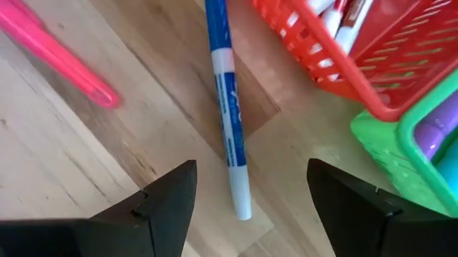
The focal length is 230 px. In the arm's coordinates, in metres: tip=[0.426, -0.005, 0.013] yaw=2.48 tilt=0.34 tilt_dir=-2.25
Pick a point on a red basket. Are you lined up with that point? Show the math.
Red basket: at (336, 49)
Going straight down, the gripper lands at: (251, 160)
Offset right in the picture ≈ 0.022 m
Offset up in the picture ≈ 0.044 m
Picture right, in the arm's axes = (cos(yaw), sin(yaw)) = (cos(2.48), sin(2.48)) = (-0.789, 0.614)
Picture up, in the arm's axes = (-sin(yaw), cos(yaw)) = (-0.614, -0.789)
Move = offset right * picture right + offset up * picture up = 0.022 * (-0.789, 0.614) + 0.044 * (-0.614, -0.789) = (-0.044, -0.021) m
Target = tip + move = (0.426, -0.005) + (-0.044, -0.021) = (0.382, -0.026) m
Distance to move = sqrt((-0.044)^2 + (-0.021)^2) = 0.049 m
Lined up (within 0.02 m)? 0.049 >= 0.02, so no
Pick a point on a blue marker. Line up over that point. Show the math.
Blue marker: at (228, 122)
Going straight down, the gripper lands at: (251, 160)
Offset right in the picture ≈ -0.012 m
Offset up in the picture ≈ 0.021 m
Picture right, in the arm's axes = (cos(yaw), sin(yaw)) = (cos(2.48), sin(2.48)) = (-0.789, 0.614)
Picture up, in the arm's axes = (-sin(yaw), cos(yaw)) = (-0.614, -0.789)
Move = offset right * picture right + offset up * picture up = -0.012 * (-0.789, 0.614) + 0.021 * (-0.614, -0.789) = (-0.003, -0.024) m
Target = tip + move = (0.426, -0.005) + (-0.003, -0.024) = (0.423, -0.029) m
Distance to move = sqrt((-0.003)^2 + (-0.024)^2) = 0.024 m
Already lined up (within 0.02 m)? 0.024 >= 0.02, so no
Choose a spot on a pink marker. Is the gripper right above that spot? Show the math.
Pink marker: at (58, 53)
Going straight down, the gripper lands at: (251, 160)
Offset right in the picture ≈ -0.096 m
Offset up in the picture ≈ 0.055 m
Picture right, in the arm's axes = (cos(yaw), sin(yaw)) = (cos(2.48), sin(2.48)) = (-0.789, 0.614)
Picture up, in the arm's axes = (-sin(yaw), cos(yaw)) = (-0.614, -0.789)
Move = offset right * picture right + offset up * picture up = -0.096 * (-0.789, 0.614) + 0.055 * (-0.614, -0.789) = (0.042, -0.102) m
Target = tip + move = (0.426, -0.005) + (0.042, -0.102) = (0.468, -0.107) m
Distance to move = sqrt(0.042^2 + (-0.102)^2) = 0.110 m
Lined up (within 0.02 m)? 0.110 >= 0.02, so no
